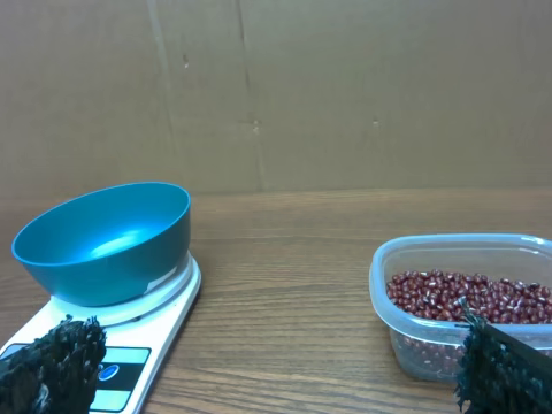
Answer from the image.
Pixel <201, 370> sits 319 mm from the camera.
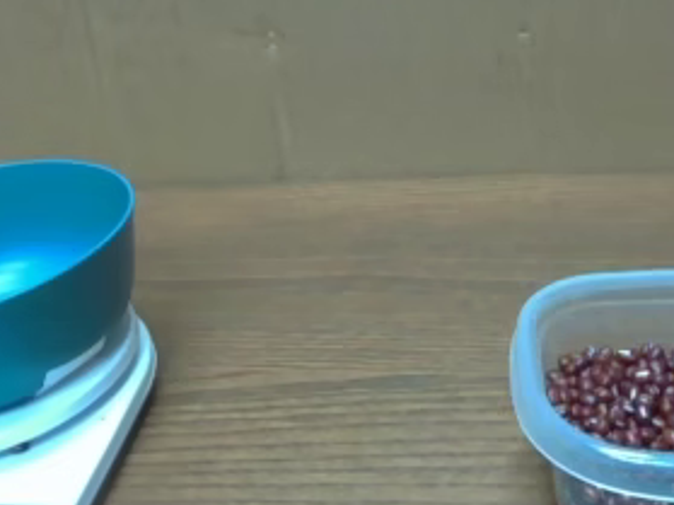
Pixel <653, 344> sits 334 mm from the camera.
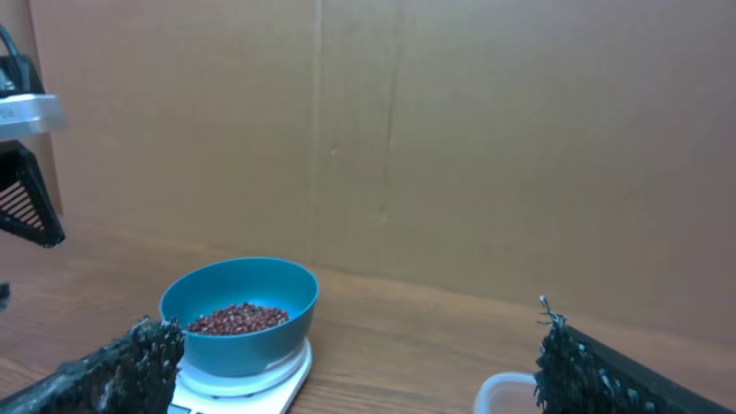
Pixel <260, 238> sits 741 mm from the camera.
